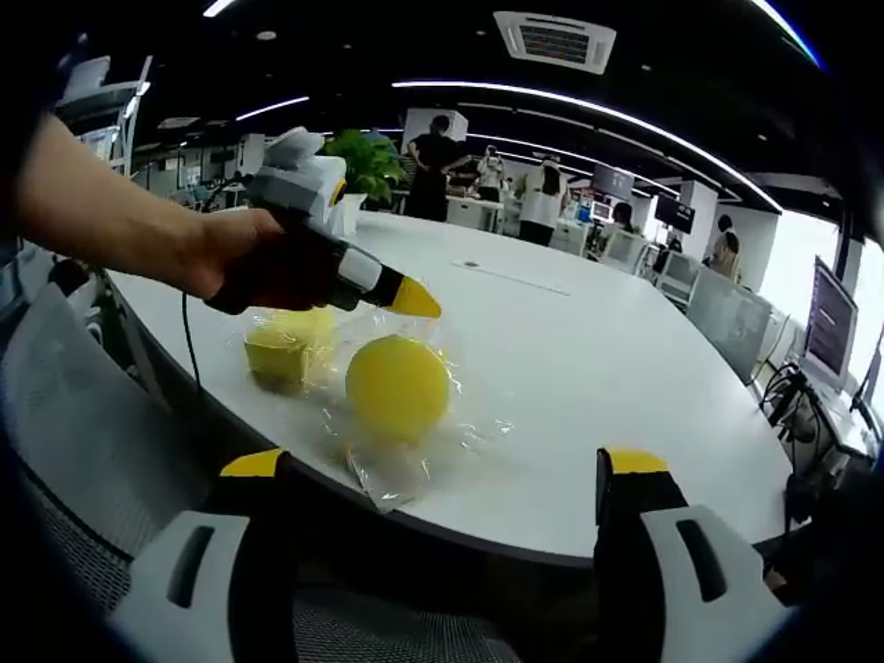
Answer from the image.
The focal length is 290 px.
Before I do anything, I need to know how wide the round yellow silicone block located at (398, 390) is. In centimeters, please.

About 8.4 cm across.

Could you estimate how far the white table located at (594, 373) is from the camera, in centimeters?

Estimated at 35.2 cm.

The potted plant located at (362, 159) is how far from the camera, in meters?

0.704 m from the camera.

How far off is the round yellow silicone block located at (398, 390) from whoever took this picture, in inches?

8.5 in.

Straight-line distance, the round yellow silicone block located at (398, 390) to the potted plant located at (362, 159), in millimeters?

It comes to 743 mm.

